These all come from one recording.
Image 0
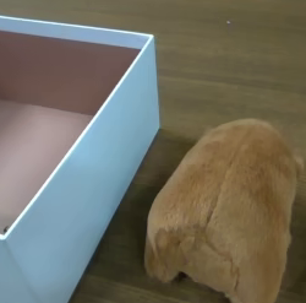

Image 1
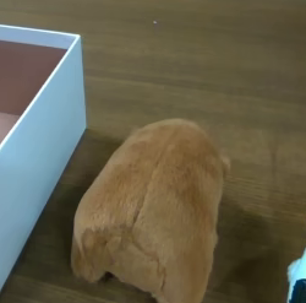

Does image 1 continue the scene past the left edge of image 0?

No.

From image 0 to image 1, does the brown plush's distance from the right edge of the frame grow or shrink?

Grow.

